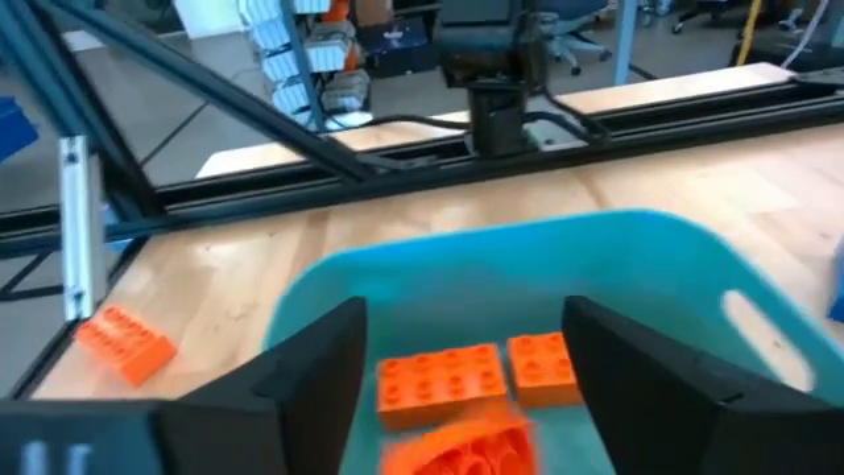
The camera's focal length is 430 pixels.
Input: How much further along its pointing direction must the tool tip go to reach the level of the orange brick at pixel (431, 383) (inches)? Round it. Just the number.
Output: 3
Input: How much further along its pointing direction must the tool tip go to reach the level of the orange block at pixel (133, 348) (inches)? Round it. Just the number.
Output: 5
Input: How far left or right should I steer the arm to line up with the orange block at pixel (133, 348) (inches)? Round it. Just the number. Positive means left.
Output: +8
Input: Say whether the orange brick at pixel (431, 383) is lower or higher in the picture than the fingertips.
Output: lower
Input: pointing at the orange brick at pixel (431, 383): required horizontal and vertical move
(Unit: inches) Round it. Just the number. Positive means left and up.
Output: [+0, -3]
